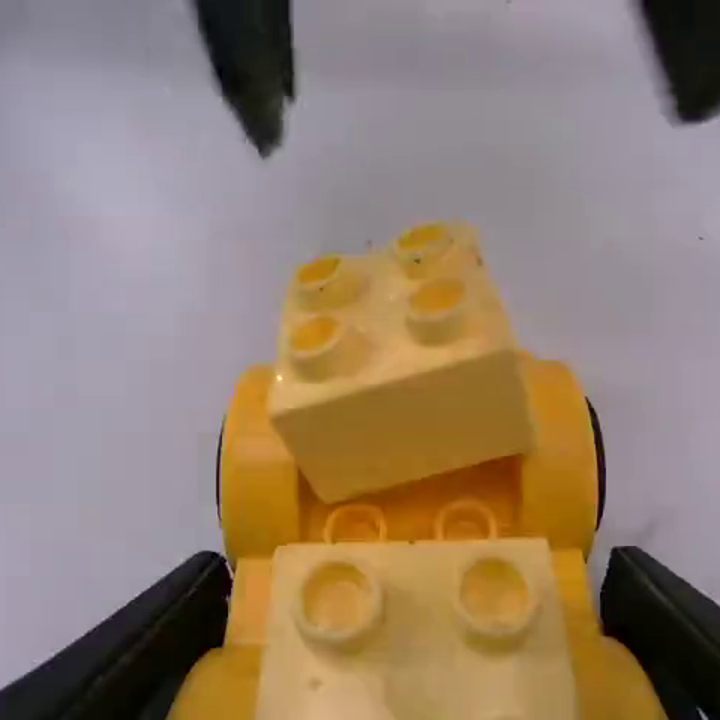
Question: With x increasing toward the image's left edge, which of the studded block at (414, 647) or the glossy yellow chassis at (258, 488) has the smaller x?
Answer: the studded block

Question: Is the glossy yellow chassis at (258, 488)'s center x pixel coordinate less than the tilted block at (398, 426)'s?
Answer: yes

